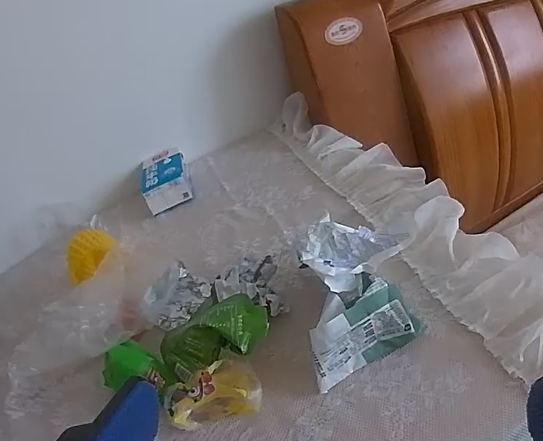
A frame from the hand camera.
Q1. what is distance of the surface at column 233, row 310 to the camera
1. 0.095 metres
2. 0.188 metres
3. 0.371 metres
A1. 3. 0.371 metres

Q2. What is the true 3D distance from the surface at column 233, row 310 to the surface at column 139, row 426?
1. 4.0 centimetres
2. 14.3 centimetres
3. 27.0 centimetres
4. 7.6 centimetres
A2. 3. 27.0 centimetres

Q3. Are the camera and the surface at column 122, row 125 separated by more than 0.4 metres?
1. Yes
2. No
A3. 1. Yes

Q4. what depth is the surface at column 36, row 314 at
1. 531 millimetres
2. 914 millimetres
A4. 1. 531 millimetres

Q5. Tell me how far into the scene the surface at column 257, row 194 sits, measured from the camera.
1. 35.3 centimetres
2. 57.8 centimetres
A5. 2. 57.8 centimetres

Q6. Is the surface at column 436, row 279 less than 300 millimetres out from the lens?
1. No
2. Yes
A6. 1. No

